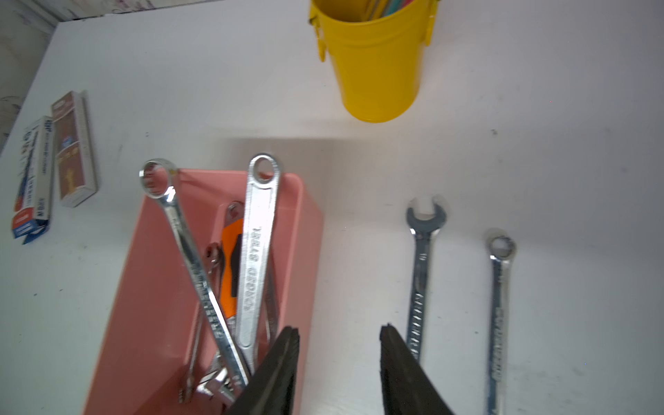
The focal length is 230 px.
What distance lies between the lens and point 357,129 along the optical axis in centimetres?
27.5

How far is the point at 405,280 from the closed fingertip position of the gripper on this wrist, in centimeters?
15.0

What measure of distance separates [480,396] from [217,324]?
23.0cm

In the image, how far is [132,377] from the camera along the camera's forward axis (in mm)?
214

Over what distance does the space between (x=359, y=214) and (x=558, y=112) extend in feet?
0.711

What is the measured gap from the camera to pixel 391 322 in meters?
0.221

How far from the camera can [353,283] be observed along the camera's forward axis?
0.236 metres

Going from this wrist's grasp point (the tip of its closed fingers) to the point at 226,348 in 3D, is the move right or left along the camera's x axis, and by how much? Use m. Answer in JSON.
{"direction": "left", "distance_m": 0.092}

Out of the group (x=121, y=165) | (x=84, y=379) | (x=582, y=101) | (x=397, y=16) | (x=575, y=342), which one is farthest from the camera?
(x=121, y=165)

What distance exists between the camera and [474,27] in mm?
272

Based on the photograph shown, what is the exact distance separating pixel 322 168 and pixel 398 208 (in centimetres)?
9.7

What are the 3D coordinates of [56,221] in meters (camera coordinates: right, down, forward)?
(-0.421, 0.021, 0.354)

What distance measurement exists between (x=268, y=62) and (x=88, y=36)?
0.437m

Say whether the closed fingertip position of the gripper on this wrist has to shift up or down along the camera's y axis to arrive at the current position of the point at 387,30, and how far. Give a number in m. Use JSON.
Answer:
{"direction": "up", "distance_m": 0.172}

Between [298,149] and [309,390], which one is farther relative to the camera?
[298,149]

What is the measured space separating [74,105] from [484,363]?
674 mm

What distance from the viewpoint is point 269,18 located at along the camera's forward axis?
14.05 inches

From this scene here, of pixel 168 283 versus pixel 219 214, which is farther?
pixel 219 214

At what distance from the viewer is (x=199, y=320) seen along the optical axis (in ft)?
0.858

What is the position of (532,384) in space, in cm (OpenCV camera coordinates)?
(16.2, 13.4, 18.8)

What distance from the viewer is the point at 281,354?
7.9 cm

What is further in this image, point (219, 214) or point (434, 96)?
point (219, 214)

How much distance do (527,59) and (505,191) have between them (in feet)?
0.467

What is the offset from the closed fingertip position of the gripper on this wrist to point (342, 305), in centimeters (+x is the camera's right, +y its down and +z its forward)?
(1.0, 4.2, 13.9)

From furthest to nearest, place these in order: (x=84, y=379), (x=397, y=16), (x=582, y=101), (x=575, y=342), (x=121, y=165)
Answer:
(x=121, y=165)
(x=84, y=379)
(x=582, y=101)
(x=575, y=342)
(x=397, y=16)

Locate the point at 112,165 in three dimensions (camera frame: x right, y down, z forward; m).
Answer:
(-0.337, -0.058, 0.357)

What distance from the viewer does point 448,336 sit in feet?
0.682
